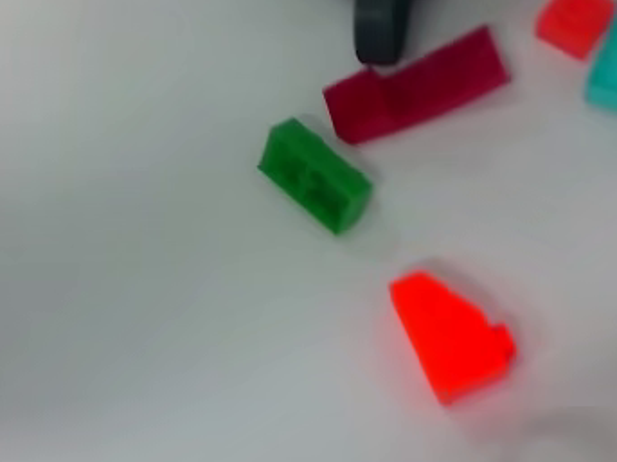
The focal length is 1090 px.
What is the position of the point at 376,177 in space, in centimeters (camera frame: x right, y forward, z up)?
(1.9, 30.7, 1.5)

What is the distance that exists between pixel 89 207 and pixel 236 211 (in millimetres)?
45

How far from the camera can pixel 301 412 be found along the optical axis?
28.9 centimetres

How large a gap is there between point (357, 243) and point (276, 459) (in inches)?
2.48

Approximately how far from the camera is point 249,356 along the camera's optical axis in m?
0.30

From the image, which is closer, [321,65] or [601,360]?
[601,360]

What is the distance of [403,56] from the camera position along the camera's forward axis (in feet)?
1.04

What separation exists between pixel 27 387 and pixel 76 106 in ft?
0.28

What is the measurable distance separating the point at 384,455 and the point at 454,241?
0.199 feet

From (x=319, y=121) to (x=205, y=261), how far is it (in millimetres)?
52

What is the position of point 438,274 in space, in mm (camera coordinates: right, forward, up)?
(35, 296, -12)

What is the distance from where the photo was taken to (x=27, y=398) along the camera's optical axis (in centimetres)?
30.1

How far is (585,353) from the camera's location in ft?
0.93

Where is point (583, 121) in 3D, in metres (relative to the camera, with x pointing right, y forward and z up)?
(0.074, 0.304, 0.030)

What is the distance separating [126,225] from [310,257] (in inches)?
2.17

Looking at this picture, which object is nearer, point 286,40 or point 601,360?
point 601,360

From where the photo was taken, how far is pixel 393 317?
29.4cm

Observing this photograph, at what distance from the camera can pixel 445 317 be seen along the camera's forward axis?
28.0cm

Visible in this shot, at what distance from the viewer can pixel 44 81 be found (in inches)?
13.09

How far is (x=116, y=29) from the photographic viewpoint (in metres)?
0.34
